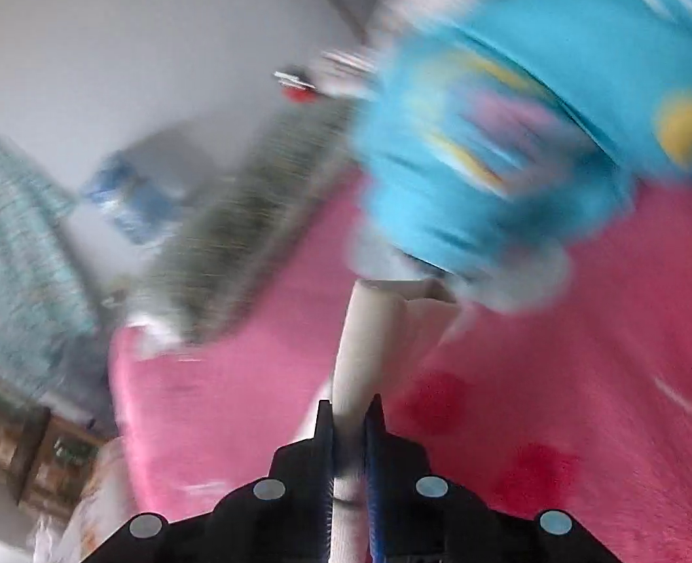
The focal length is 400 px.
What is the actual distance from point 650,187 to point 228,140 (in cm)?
184.3

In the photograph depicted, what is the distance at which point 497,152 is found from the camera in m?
0.236

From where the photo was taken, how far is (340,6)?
1.787 meters

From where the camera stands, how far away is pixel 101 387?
1.587 metres

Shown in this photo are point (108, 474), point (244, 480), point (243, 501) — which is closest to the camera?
point (243, 501)

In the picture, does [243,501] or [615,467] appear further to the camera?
[615,467]

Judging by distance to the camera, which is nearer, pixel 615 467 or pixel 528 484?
pixel 615 467

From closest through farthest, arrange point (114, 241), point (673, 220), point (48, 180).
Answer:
point (673, 220), point (48, 180), point (114, 241)

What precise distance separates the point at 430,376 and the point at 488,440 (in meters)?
0.065

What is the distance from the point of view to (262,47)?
68.43 inches

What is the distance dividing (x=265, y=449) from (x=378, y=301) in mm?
241

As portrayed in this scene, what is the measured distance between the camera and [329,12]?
183.5 cm

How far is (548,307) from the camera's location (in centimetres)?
24.7

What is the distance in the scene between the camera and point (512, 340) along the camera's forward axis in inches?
9.72

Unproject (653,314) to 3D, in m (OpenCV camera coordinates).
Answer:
(0.189, 0.016, 0.196)

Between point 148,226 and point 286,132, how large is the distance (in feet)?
3.807

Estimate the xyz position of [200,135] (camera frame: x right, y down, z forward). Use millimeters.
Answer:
(-675, -690, 1722)

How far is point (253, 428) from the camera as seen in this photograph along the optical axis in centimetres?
32.3

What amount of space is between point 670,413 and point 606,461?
0.150 ft

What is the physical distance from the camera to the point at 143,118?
5.080 feet

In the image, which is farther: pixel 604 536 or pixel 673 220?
pixel 673 220

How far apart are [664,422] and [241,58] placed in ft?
6.725

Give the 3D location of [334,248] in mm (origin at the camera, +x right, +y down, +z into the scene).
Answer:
(-13, -37, 451)
